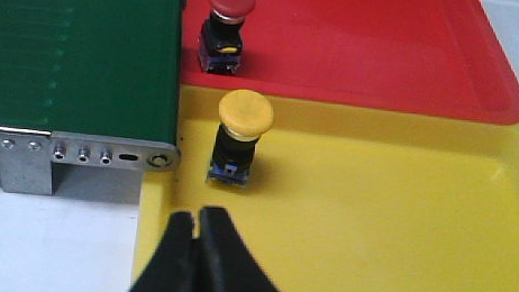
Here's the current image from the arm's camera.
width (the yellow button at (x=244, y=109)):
36 mm
